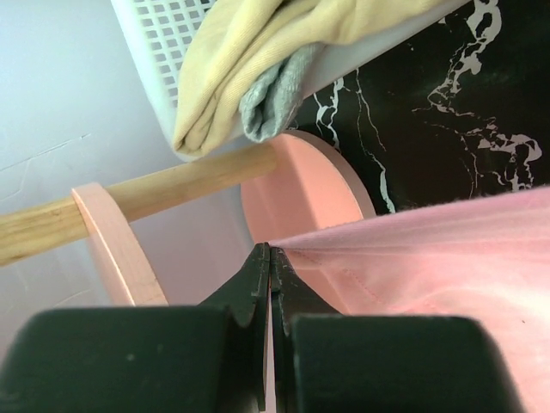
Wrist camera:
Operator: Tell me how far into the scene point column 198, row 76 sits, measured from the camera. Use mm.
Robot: ~180 millimeters.
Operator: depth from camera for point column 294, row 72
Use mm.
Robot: ~126 millimeters.
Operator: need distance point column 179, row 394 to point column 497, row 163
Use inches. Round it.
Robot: ~9 inches.
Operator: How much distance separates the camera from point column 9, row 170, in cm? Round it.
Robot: ~30 centimeters.
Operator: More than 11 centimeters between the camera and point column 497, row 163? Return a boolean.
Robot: True
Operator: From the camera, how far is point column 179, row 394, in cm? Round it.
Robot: ~3 centimeters.
